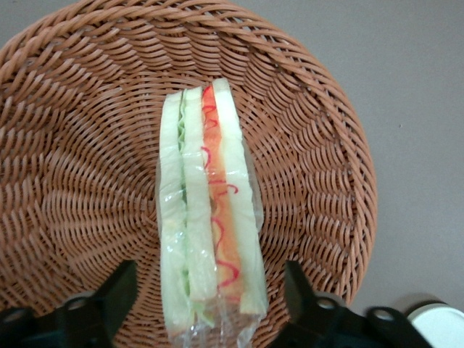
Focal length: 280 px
1. Can the camera see the round reddish-brown wicker basket right now? True or false?
true
